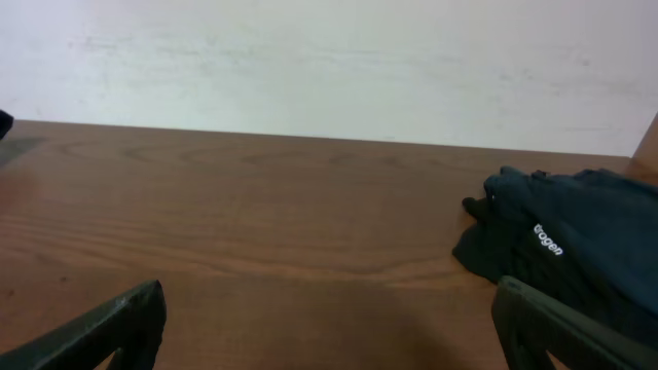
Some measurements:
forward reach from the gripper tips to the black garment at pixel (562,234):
0.198m.
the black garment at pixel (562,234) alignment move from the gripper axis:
Right by 0.226m; down by 0.106m.
